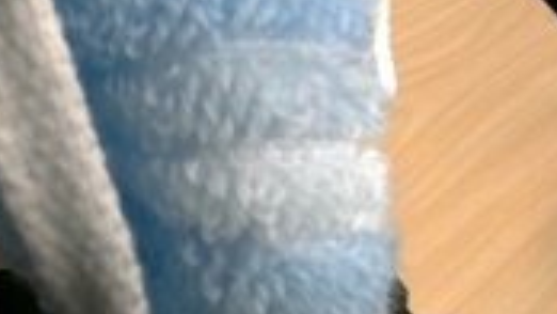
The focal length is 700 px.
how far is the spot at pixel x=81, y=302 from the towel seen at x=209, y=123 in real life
2.2 centimetres
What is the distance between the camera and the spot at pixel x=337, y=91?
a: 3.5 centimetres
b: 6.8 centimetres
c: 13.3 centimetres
b
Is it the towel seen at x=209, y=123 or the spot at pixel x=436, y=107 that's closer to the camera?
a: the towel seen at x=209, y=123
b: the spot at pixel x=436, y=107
a
